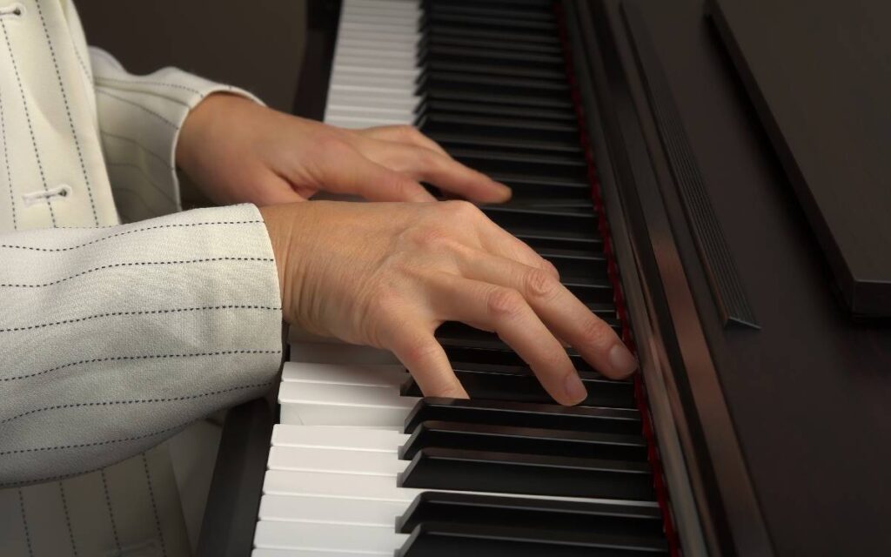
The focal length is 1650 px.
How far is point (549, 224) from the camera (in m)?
0.726
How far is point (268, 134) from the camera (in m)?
0.787
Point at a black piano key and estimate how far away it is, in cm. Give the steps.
Position in the image: (535, 515)
Edges: (410, 507), (661, 523)
Size in pixels = √((661 − 410)² + (523 − 507)²) = 252 px
True size ≈ 8.7 cm
Depth = focal length × true size / size in pixels = 1650 × 8.7 / 252 = 57.0 cm
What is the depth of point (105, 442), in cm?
64.7
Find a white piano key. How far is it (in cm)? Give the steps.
Position in the image: (336, 486)
Edges: (263, 480), (421, 491)
Size in pixels = √((421 − 263)² + (491 − 480)²) = 158 px
True size ≈ 5.7 cm
Depth = focal length × true size / size in pixels = 1650 × 5.7 / 158 = 59.5 cm
